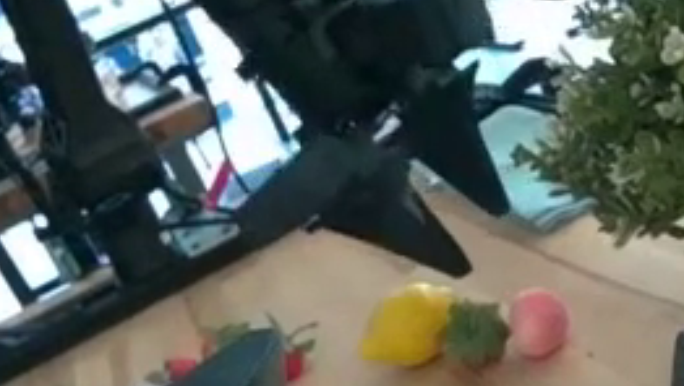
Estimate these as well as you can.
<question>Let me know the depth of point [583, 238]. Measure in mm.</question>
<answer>Around 526 millimetres</answer>
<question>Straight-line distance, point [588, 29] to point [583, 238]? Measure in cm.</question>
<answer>Around 24.5 centimetres</answer>
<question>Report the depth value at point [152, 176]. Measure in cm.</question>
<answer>Around 73.6 centimetres</answer>
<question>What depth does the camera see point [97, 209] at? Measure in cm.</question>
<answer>Around 72.3 centimetres</answer>
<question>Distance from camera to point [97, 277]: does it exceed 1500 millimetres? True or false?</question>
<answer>False</answer>
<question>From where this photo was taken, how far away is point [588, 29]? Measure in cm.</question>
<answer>Around 30.5 centimetres</answer>
